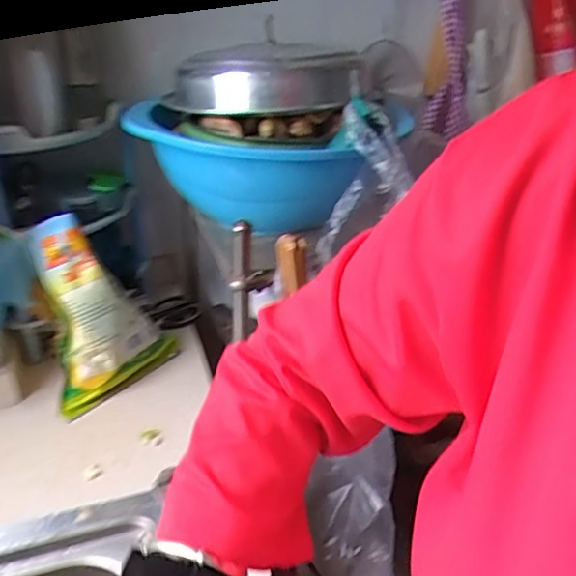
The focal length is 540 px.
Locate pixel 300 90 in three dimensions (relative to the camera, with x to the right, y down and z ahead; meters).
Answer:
(0.014, -0.234, 0.639)

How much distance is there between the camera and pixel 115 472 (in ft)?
2.043

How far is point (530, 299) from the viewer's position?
0.209 metres

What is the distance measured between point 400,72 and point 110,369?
693mm

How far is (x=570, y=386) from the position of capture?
197mm

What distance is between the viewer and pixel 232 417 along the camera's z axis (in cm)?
32.8

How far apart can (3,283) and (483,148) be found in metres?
0.650

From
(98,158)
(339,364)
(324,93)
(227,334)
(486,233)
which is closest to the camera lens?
(486,233)

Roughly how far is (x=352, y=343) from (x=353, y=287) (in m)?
0.032

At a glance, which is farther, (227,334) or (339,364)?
(227,334)

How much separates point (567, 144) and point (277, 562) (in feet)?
0.928

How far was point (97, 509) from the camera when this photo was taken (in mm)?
572

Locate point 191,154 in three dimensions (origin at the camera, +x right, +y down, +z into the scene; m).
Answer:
(-0.109, -0.152, 0.611)

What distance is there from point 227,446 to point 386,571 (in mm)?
395

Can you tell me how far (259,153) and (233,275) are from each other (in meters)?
0.137

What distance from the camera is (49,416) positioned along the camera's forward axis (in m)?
0.693

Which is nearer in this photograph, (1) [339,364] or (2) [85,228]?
(1) [339,364]

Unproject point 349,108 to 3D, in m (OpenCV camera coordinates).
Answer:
(0.069, -0.200, 0.603)

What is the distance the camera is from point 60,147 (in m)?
0.742

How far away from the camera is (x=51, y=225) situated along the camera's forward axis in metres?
0.686

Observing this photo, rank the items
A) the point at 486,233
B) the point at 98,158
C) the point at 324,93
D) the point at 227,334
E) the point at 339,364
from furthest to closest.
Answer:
the point at 98,158
the point at 227,334
the point at 324,93
the point at 339,364
the point at 486,233

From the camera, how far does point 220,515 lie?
1.005 feet

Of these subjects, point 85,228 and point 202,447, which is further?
point 85,228
